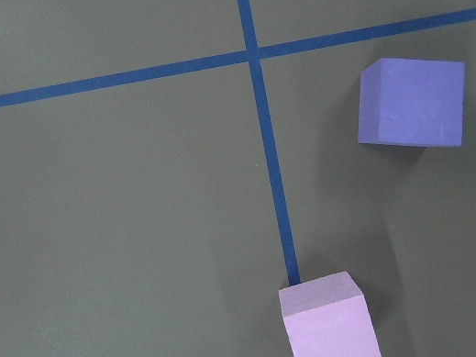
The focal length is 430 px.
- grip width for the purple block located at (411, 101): 7.8 cm
